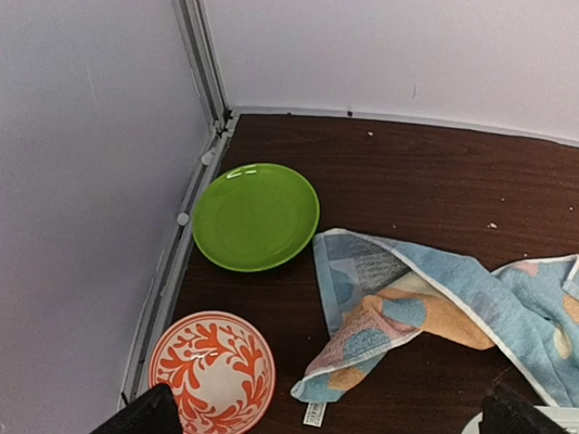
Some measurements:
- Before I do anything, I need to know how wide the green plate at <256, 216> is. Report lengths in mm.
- ~152 millimeters
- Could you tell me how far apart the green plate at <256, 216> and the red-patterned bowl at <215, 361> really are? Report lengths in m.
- ~0.177 meters
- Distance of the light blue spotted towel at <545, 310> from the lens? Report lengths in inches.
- ~13.3 inches
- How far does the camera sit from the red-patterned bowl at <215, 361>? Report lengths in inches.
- ~12.8 inches
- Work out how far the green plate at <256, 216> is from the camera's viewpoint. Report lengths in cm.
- ~42.8 centimeters
